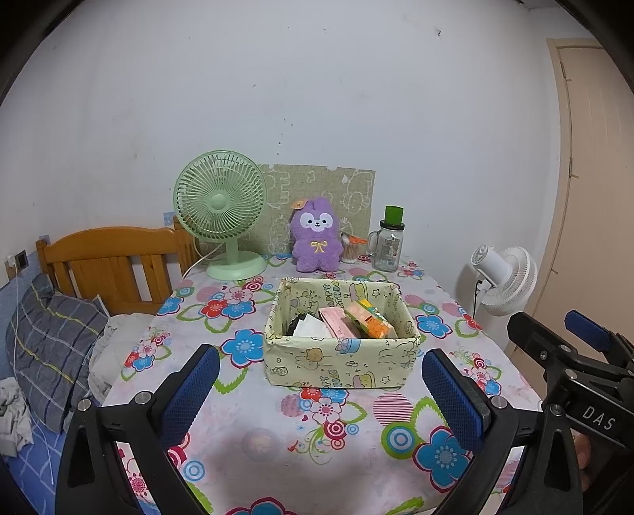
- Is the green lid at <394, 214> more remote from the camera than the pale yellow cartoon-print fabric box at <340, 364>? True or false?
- true
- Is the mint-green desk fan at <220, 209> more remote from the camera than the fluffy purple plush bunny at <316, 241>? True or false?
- false
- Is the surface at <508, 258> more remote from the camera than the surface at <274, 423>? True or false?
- true
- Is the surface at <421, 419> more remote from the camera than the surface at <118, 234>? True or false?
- false
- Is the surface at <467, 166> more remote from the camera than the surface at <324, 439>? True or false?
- true
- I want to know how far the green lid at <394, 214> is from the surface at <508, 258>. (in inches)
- 21.2 in
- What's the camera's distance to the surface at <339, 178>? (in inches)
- 27.5 in
